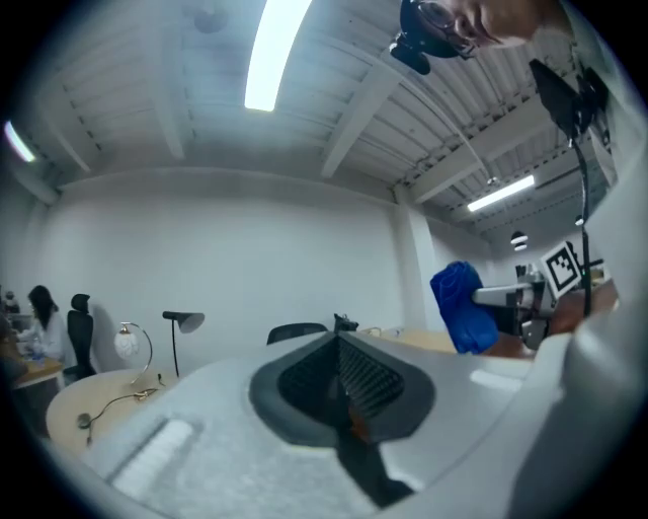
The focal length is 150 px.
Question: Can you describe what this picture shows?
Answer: It is a wide fisheye view of a white-walled room with lamps on a table, a person at a desk on the left, another person leaning in at the upper right, a bright blue item and a black-and-white square marker on the right, and a dark gripper in the foreground.

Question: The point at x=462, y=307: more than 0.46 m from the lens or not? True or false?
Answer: false

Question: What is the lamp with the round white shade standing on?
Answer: It is standing on a pale, light-wood-coloured table.

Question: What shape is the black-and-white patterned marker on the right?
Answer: The marker is square.

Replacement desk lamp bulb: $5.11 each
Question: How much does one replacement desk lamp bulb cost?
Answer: $5.11

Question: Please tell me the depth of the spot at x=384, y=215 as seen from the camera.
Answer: 2.01 m

